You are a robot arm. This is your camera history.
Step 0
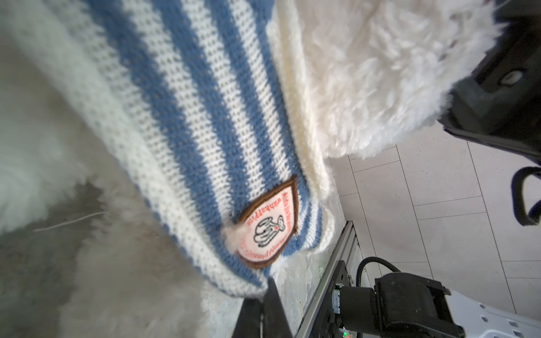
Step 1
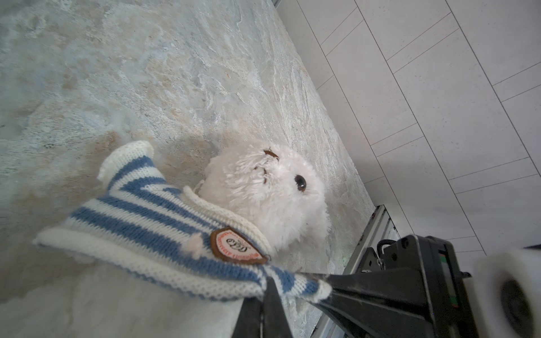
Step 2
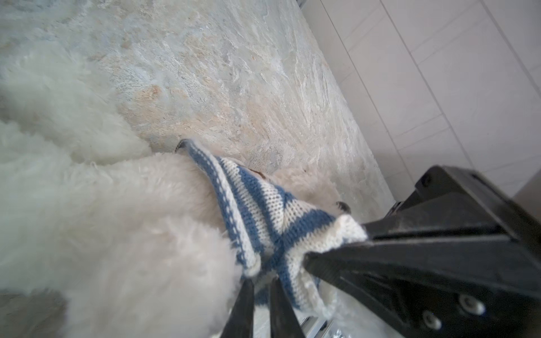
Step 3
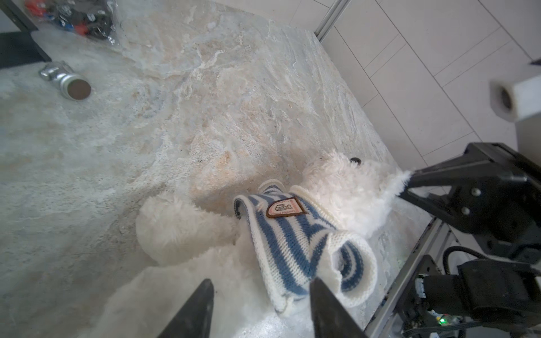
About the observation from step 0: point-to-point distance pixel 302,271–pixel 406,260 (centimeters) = 46
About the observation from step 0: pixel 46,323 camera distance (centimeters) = 9
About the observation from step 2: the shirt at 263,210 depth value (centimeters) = 9
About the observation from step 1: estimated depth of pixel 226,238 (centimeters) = 10
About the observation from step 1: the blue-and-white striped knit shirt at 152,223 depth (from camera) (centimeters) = 10
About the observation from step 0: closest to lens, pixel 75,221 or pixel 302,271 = pixel 75,221
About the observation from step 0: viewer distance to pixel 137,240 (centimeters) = 12
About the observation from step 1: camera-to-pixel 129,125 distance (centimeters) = 21
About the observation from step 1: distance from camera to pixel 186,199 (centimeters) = 13
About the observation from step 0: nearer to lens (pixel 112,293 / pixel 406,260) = pixel 112,293
